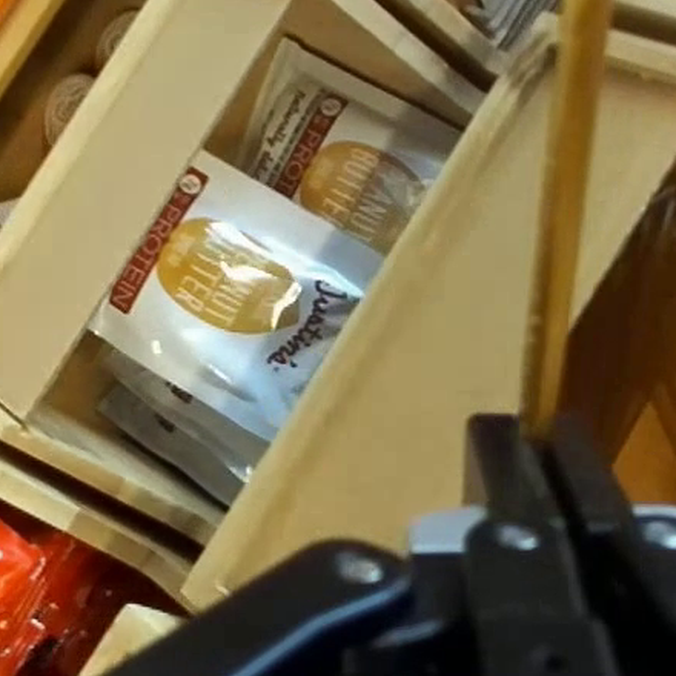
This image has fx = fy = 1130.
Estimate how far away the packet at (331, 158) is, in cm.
36.8
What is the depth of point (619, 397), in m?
0.31
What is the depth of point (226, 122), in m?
0.37
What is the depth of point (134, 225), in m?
0.32
